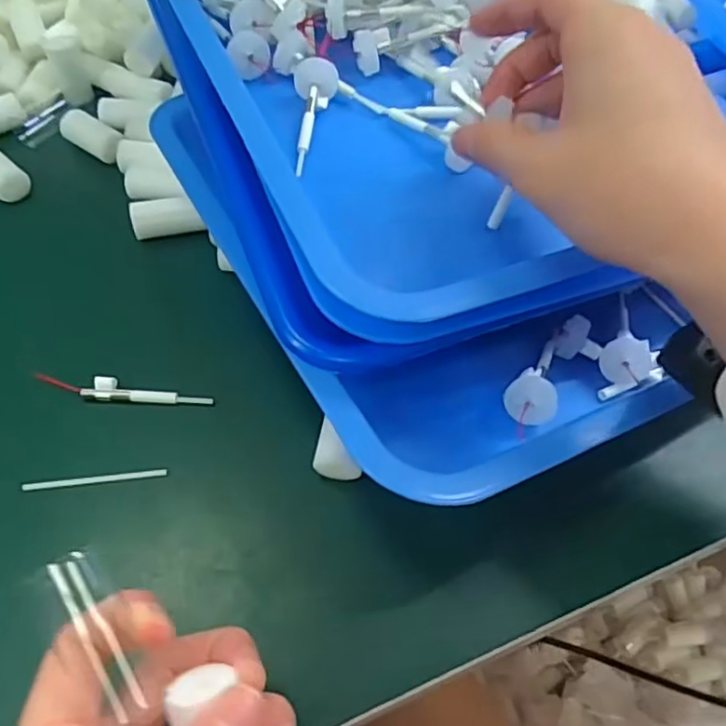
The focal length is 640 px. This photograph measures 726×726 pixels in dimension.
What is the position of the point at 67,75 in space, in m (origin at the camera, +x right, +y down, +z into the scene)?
(-0.197, -0.191, 0.427)

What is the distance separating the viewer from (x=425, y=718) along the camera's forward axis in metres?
0.40

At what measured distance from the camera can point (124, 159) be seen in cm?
38.4

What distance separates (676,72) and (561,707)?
56.5 cm

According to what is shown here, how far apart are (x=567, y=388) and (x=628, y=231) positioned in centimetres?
11.1

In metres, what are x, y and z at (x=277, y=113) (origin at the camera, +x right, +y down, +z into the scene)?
(-0.043, -0.127, 0.327)

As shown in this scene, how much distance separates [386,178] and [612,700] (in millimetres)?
501

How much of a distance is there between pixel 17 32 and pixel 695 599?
740 millimetres

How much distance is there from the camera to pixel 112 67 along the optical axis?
445mm

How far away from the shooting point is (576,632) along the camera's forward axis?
595 millimetres

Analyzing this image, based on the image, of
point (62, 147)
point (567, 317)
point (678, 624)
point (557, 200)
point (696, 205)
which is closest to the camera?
point (696, 205)

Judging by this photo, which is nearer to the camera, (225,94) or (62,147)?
(225,94)

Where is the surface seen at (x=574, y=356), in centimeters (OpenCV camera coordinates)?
(9.7, -0.3, 29.4)

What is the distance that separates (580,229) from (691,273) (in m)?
0.04

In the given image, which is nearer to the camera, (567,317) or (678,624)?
(567,317)

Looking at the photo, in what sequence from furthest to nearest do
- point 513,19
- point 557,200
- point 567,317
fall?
point 567,317
point 513,19
point 557,200

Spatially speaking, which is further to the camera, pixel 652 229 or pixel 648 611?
pixel 648 611

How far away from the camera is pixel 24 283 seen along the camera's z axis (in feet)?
1.14

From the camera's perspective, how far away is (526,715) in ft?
1.92

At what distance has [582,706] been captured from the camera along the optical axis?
567 millimetres

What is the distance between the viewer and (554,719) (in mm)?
583

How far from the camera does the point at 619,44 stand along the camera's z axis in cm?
19.6
